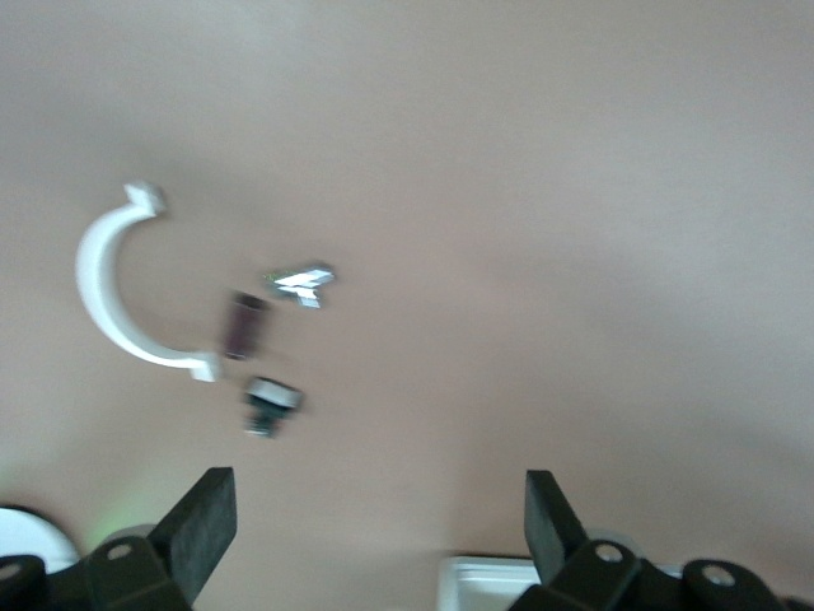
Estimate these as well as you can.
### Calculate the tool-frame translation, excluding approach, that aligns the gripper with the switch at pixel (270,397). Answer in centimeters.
You'd move 13.5 cm to the left and 5.7 cm down.

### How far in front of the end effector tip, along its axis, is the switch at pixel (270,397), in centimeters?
33.8 cm from the fingertips.

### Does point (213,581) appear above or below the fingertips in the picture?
Point (213,581) appears below the fingertips in the picture.

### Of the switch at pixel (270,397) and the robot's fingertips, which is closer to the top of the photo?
The switch at pixel (270,397) is nearer the top of the photo than the robot's fingertips.

